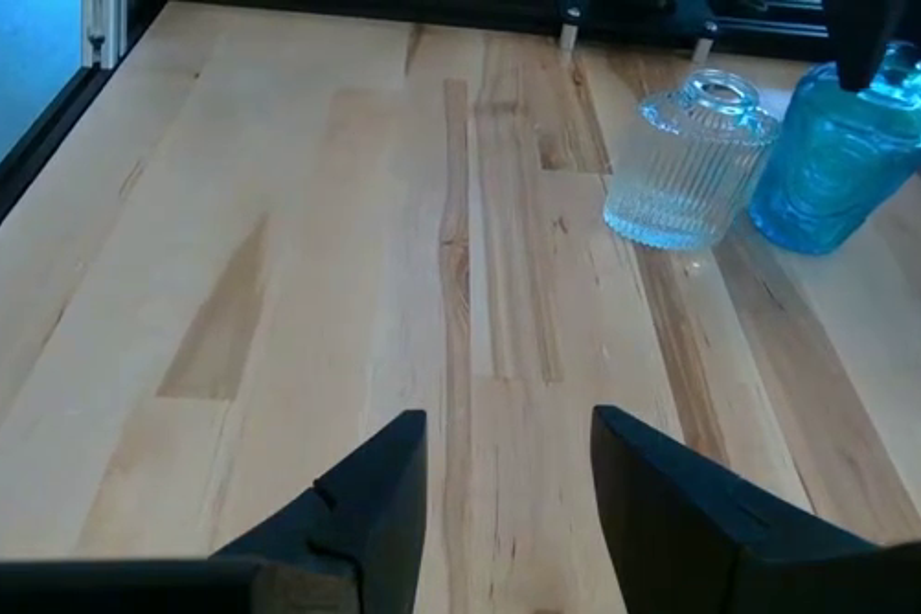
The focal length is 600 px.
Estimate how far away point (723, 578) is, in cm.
6.2
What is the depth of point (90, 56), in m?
0.381
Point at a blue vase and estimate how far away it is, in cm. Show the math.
Position in the image: (861, 136)
Edge pixels: (794, 90), (893, 192)
Span in pixels = sqrt((893 - 794)^2 + (192 - 90)^2) = 142 px
Real span ≈ 6.9 cm
Distance = focal length * real span / span in pixels = 600 * 6.9 / 142 = 29.2 cm
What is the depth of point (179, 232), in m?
0.293
